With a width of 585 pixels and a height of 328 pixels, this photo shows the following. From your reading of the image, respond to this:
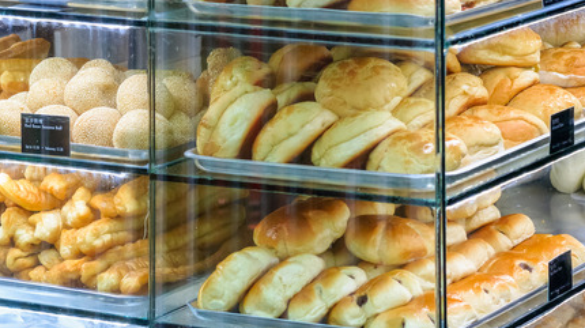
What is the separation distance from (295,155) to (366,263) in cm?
21

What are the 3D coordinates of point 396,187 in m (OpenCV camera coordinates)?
(0.16, 0.04, 1.92)

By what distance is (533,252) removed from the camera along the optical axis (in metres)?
2.28

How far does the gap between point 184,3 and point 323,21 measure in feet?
0.92

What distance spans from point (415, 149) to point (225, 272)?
42 cm

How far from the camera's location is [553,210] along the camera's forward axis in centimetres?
265

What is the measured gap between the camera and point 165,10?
2.13 m

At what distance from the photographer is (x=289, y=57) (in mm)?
2012

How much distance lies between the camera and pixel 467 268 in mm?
2159

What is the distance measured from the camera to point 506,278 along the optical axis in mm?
2154

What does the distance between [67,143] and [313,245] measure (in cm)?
53

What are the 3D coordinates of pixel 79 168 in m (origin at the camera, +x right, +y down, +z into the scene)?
(-0.39, 0.01, 2.27)

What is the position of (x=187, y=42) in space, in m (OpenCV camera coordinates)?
(-0.18, -0.21, 2.12)

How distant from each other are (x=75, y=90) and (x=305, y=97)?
48 cm

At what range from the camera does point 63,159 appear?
2269 millimetres

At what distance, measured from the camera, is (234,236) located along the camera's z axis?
2126 millimetres

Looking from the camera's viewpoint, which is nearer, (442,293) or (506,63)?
(442,293)

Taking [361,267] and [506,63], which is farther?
[506,63]

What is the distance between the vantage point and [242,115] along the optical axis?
2062 millimetres

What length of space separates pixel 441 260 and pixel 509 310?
28 centimetres
